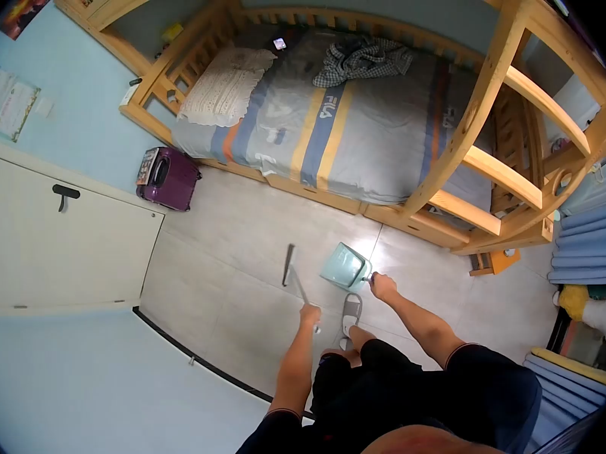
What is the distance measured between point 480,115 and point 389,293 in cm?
53.4

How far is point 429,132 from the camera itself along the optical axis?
1013 millimetres

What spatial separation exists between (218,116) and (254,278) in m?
1.050

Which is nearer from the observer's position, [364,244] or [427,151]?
[427,151]

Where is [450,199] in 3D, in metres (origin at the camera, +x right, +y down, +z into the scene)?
(0.534, -0.102, 0.719)

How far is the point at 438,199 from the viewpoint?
0.730 metres

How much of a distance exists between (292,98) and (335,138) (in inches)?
14.65

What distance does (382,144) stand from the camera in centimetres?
103.5

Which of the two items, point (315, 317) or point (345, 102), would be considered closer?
point (315, 317)

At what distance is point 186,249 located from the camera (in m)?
1.578

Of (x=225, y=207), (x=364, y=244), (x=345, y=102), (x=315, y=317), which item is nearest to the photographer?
(x=315, y=317)

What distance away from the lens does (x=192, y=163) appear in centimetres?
169.4

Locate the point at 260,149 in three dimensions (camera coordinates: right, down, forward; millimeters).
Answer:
(-221, -419, 1187)

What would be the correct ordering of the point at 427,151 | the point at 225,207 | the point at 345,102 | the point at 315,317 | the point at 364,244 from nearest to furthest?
the point at 315,317 → the point at 427,151 → the point at 345,102 → the point at 364,244 → the point at 225,207

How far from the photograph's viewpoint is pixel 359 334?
1050mm

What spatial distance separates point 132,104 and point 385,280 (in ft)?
4.862

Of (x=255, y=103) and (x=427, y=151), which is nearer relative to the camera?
(x=427, y=151)

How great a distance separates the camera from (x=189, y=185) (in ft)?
5.411

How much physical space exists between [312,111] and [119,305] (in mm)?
2005

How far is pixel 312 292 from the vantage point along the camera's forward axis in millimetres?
1389

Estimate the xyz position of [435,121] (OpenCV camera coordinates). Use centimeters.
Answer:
(72.5, -57.5, 102.2)

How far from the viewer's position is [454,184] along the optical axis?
99.7cm

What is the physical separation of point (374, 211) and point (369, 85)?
0.754 metres
